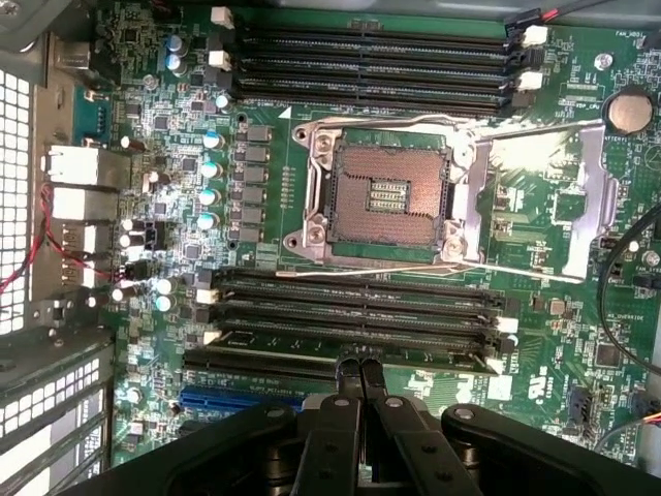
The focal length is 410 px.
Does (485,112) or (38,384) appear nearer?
(38,384)

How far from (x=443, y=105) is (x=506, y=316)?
10.8cm

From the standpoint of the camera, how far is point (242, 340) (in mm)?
198

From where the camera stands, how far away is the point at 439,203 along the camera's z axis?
205 millimetres

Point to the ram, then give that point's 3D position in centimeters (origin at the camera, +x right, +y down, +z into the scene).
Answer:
(300, 348), at (-1.4, 4.6, 19.4)

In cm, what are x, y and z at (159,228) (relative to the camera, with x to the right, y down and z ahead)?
(-8.9, -1.2, 21.2)

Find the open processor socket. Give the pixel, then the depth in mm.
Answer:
[388,197], 208 mm

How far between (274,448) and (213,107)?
0.573 feet

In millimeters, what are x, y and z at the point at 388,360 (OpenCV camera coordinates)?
(30, 54, 203)

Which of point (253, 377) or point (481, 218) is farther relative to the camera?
point (253, 377)

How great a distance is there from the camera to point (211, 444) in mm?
85

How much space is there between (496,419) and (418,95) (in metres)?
0.158

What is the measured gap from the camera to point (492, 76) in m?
0.199

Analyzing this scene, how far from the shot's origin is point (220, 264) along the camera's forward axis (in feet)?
0.713

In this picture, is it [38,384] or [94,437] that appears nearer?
[38,384]

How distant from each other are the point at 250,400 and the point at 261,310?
0.156 ft

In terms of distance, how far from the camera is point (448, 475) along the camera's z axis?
0.072 m

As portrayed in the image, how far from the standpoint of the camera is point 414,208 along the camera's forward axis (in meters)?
0.207

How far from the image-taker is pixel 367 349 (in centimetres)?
21.2
